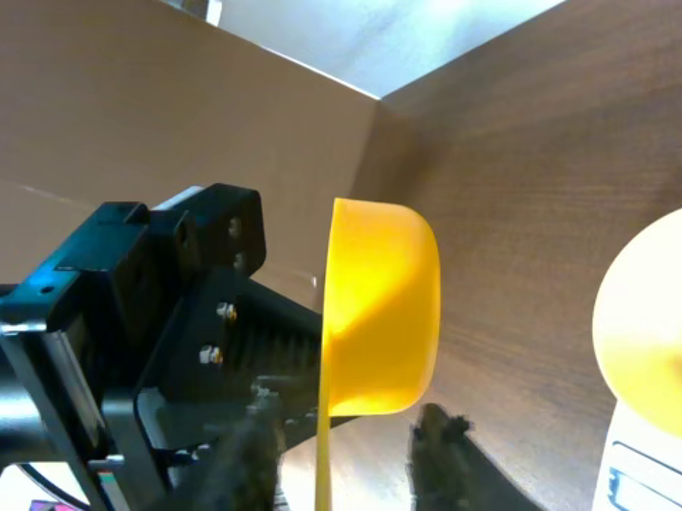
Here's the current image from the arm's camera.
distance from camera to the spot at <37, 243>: 822 millimetres
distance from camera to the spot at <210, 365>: 134 millimetres
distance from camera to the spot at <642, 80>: 391 millimetres
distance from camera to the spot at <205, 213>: 188 millimetres
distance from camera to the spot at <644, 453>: 281 millimetres
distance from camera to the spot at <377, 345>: 118 millimetres
